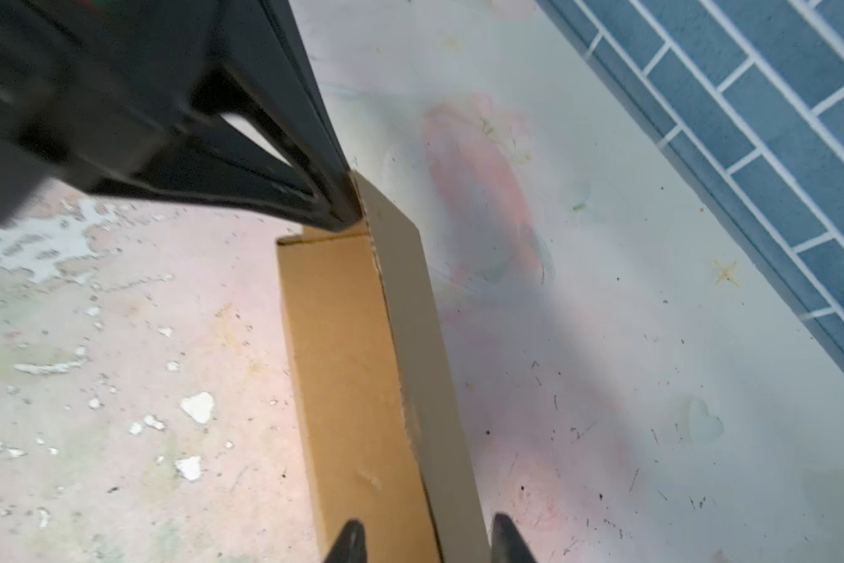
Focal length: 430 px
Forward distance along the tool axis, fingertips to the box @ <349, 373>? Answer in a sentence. In the gripper's forward direction, the gap from the tips to the box @ <349, 373> measures 6.0 centimetres.
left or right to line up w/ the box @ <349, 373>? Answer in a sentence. To center on the box @ <349, 373>, the arm must translate left.
